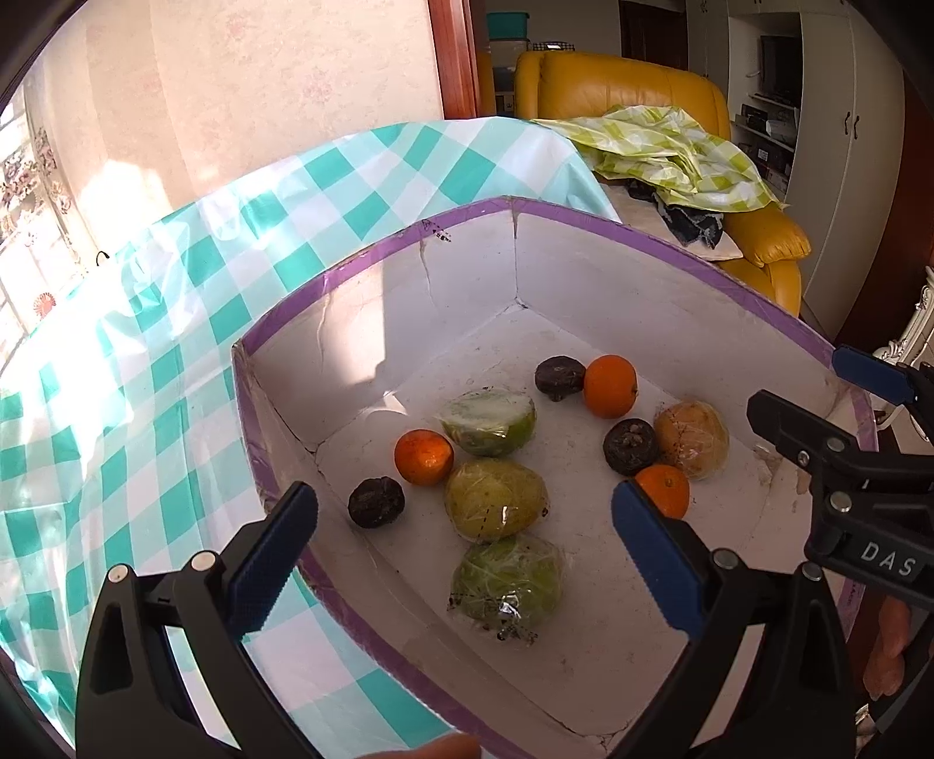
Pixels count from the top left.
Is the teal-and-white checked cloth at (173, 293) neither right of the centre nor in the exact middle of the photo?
yes
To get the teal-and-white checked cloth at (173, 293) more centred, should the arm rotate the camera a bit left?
yes
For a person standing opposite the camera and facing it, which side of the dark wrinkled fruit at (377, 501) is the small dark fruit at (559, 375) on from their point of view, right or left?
left
